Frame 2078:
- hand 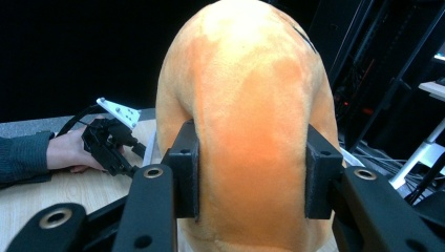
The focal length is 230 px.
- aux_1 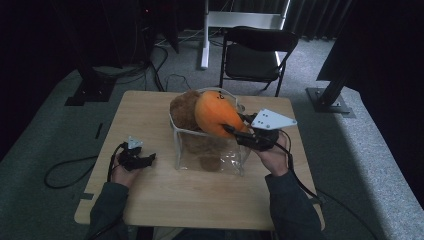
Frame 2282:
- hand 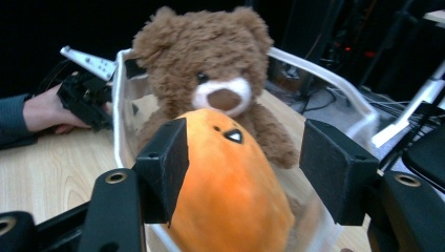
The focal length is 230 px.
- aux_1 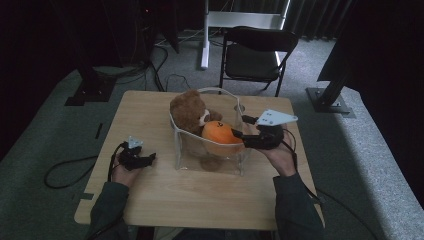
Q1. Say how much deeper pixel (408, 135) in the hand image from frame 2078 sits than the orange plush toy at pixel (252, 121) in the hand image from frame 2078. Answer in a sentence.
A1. The camera's distance to pixel (408, 135) in the hand image from frame 2078 is greater than its distance to the orange plush toy at pixel (252, 121) in the hand image from frame 2078 by 61.1 in.

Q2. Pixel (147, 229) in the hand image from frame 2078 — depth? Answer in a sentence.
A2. In camera coordinates, pixel (147, 229) in the hand image from frame 2078 has a depth of 2.0 in.

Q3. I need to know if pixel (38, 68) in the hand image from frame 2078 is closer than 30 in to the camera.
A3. no

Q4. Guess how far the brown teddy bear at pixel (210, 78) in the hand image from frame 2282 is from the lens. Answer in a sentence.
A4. In camera coordinates, the brown teddy bear at pixel (210, 78) in the hand image from frame 2282 has a depth of 8.5 in.

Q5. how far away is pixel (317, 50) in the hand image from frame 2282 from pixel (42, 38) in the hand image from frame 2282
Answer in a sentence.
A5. A string stretched from pixel (42, 38) in the hand image from frame 2282 to pixel (317, 50) in the hand image from frame 2282 would measure 58.1 in.

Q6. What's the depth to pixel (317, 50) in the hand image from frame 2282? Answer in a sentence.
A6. The camera is separated from pixel (317, 50) in the hand image from frame 2282 by 56.2 in.

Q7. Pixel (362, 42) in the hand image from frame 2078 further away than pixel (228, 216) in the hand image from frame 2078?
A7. yes

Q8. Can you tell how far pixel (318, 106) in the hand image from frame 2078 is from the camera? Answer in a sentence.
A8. Pixel (318, 106) in the hand image from frame 2078 sits 4.2 in from the camera.

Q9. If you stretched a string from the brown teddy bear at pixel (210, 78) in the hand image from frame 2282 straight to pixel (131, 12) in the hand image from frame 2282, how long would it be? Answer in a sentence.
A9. The actual distance between the brown teddy bear at pixel (210, 78) in the hand image from frame 2282 and pixel (131, 12) in the hand image from frame 2282 is close to 47.5 in.

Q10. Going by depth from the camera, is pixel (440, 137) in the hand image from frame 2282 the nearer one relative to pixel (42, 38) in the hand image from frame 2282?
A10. yes

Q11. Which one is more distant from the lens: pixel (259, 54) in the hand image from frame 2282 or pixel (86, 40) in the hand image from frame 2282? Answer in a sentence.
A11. When pixel (259, 54) in the hand image from frame 2282 and pixel (86, 40) in the hand image from frame 2282 are compared by camera distance, the farther is pixel (86, 40) in the hand image from frame 2282.

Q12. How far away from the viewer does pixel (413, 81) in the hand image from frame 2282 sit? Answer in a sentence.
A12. The z-distance from the camera to pixel (413, 81) in the hand image from frame 2282 is 62.2 in.

